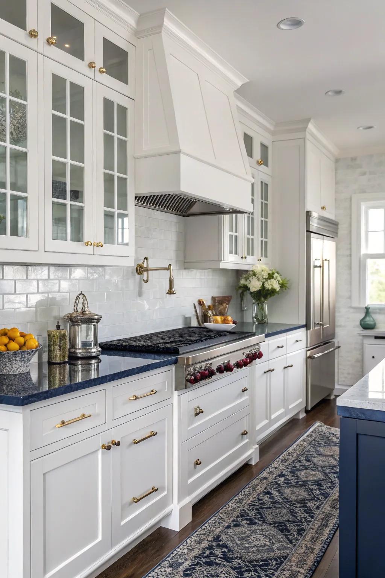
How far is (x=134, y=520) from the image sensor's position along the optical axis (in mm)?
2367

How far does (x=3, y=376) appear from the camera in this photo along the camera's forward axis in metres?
2.08

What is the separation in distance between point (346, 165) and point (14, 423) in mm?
5300

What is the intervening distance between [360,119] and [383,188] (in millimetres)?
1245

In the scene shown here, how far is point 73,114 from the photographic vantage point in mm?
2471

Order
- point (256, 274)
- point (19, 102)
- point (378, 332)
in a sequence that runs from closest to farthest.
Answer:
point (19, 102), point (256, 274), point (378, 332)

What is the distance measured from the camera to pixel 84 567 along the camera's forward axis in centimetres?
204

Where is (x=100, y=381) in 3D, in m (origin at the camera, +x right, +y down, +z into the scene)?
(-0.39, 0.39, 2.07)

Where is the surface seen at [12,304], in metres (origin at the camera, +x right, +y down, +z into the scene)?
(-0.89, 0.08, 2.44)

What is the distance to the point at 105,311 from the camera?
315cm

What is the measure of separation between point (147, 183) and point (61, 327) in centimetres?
99

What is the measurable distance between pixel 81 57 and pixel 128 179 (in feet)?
2.27

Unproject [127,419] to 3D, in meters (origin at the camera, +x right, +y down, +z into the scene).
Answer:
(-0.30, 0.61, 2.30)

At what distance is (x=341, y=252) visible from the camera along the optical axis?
6.03 metres

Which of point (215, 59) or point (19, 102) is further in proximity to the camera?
point (215, 59)

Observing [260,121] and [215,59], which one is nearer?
[215,59]

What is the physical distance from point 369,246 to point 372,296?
61cm

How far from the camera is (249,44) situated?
326 centimetres

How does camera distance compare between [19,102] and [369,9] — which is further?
[369,9]

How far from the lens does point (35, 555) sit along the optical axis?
70.3 inches

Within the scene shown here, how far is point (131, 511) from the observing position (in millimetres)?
2348

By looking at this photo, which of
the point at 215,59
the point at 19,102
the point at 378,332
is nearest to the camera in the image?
the point at 19,102

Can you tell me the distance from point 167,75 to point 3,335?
1809 mm
